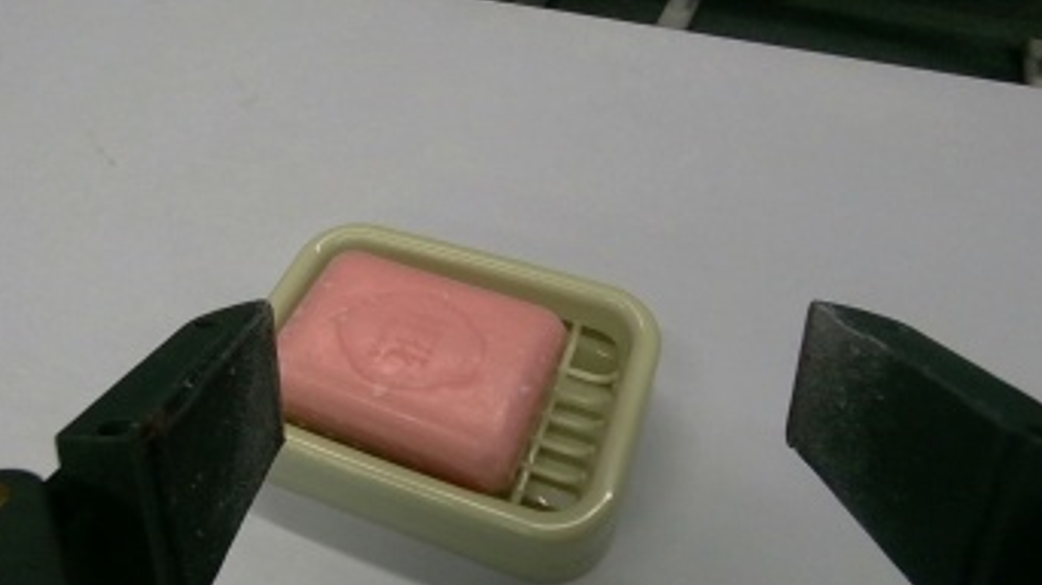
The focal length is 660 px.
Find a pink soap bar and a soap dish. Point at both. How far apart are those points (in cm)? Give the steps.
Pink soap bar: pixel (421, 354), depth ~ 18.3 cm
Soap dish: pixel (531, 531), depth ~ 16.5 cm
Difference in the image plane ~ 5.2 cm
Depth difference = 18.3 - 16.5 = 1.8 cm
Straight-line distance = sqrt(difference in the image plane**2 + depth difference**2) = sqrt(5.2**2 + 1.8**2) = 5.5 cm
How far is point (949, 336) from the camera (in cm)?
22.9
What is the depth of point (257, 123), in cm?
31.7
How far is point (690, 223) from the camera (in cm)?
26.5
